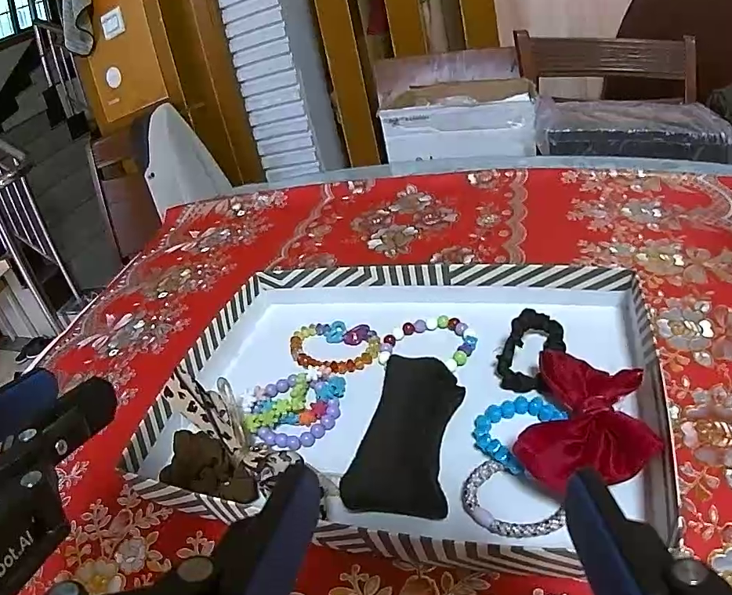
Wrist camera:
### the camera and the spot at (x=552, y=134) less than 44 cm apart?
no

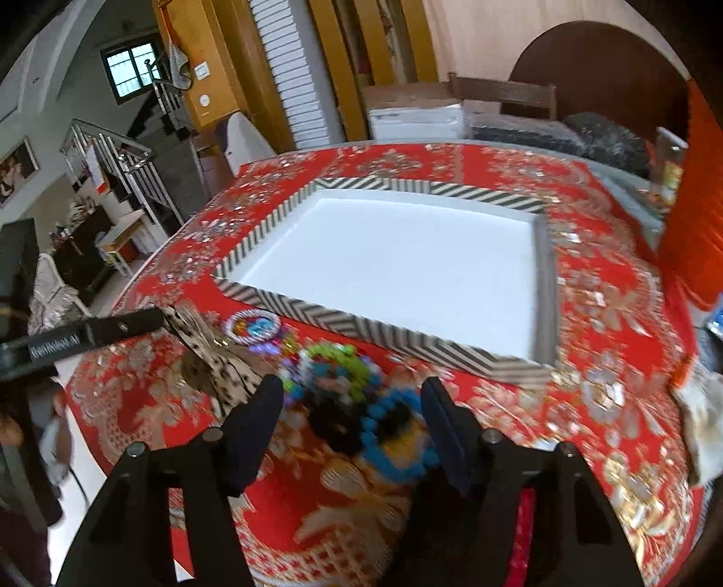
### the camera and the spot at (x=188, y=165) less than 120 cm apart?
no

